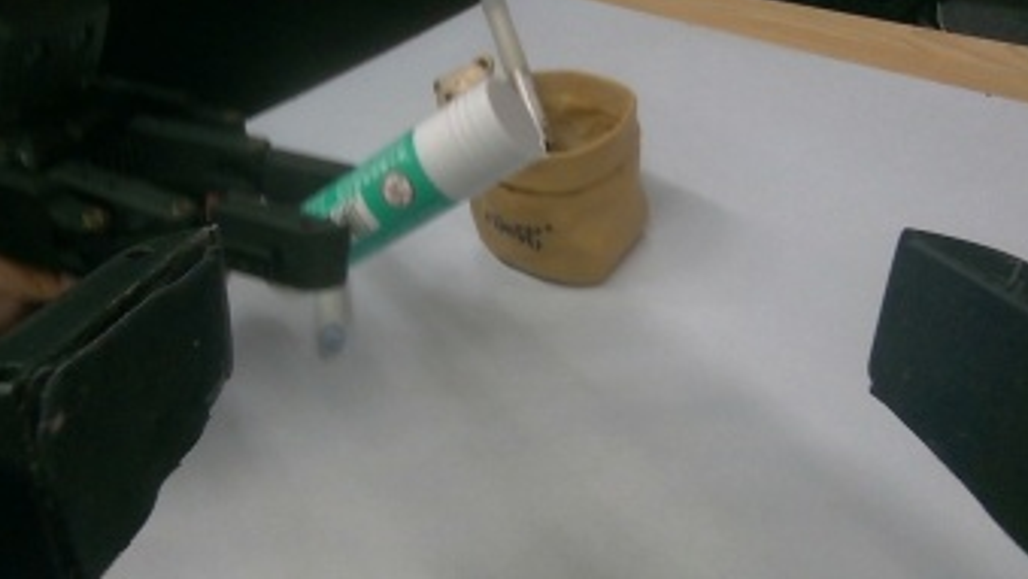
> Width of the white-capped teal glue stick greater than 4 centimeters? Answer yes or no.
No
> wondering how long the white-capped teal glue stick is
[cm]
6.3 centimeters
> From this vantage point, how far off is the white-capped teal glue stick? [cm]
16.9 centimeters
